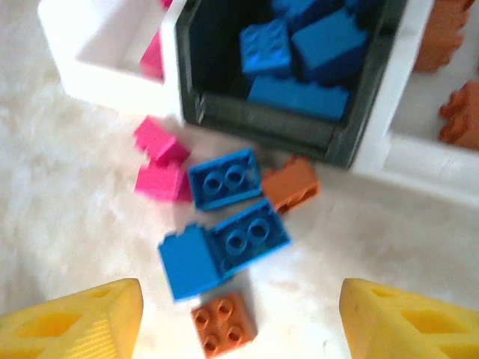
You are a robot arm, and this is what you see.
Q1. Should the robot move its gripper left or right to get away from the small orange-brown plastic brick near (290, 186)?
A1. left

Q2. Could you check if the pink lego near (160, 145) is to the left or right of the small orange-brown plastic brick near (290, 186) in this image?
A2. left

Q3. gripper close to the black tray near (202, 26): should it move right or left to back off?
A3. right

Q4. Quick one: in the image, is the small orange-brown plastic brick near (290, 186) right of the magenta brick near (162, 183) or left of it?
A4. right

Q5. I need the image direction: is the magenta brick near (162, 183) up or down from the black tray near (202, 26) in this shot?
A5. down

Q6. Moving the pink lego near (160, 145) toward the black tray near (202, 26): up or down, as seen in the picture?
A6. up

